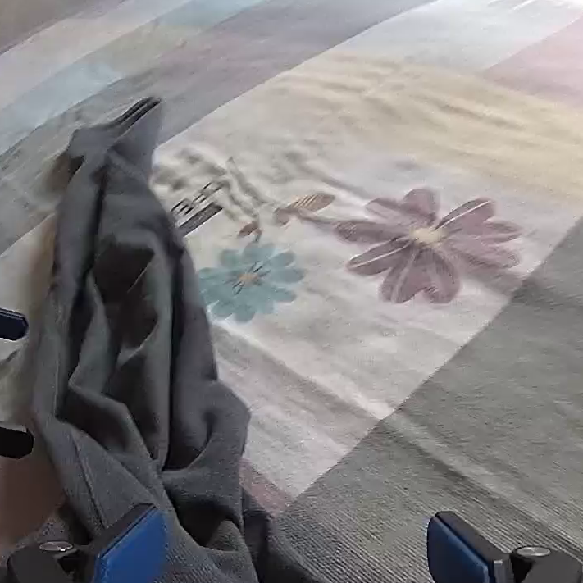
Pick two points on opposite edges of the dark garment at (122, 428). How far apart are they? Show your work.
True span: about 9.3 cm
Opposite edges: (49, 451), (233, 394)
Span in pixels = sqrt((233 - 49)^2 + (451 - 394)^2) = 193 px
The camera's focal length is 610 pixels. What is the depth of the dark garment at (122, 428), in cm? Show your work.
Distance from the camera = focal length * true span / span in pixels = 610 * 9.3 / 193 = 29.4 cm
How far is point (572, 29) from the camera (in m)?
0.494
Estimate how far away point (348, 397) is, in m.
0.291
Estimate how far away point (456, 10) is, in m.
0.569
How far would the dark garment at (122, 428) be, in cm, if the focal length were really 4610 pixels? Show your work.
Distance from the camera = focal length * true span / span in pixels = 4610 * 9.3 / 193 = 222.1 cm
